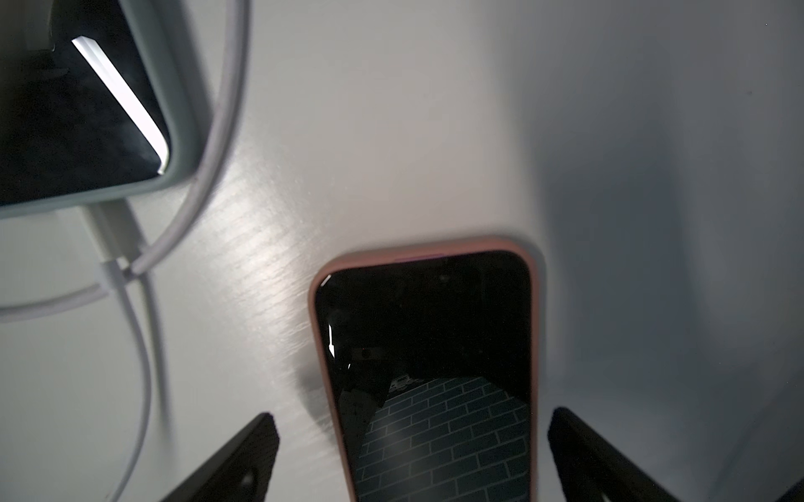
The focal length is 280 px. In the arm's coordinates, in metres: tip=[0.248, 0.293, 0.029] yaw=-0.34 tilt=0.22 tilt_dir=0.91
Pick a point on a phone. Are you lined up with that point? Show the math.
Phone: pixel (425, 316)
Where the gripper would land: (405, 401)
Error right in the picture ≈ 0.006 m
Error up in the picture ≈ 0.031 m
Picture right, in the arm's axes = (cos(yaw), sin(yaw)) = (cos(-0.34), sin(-0.34)) = (0.943, -0.333)
Picture up, in the arm's axes = (-sin(yaw), cos(yaw)) = (0.333, 0.943)
Move = error right × picture right + error up × picture up = 0.006 × (0.943, -0.333) + 0.031 × (0.333, 0.943) = (0.016, 0.027) m
Target = tip + move = (0.248, 0.293) + (0.016, 0.027) = (0.264, 0.320) m
Length of the move = √(0.016² + 0.027²) = 0.031 m
Lined up (within 0.02 m)? 0.031 ≥ 0.02, so no
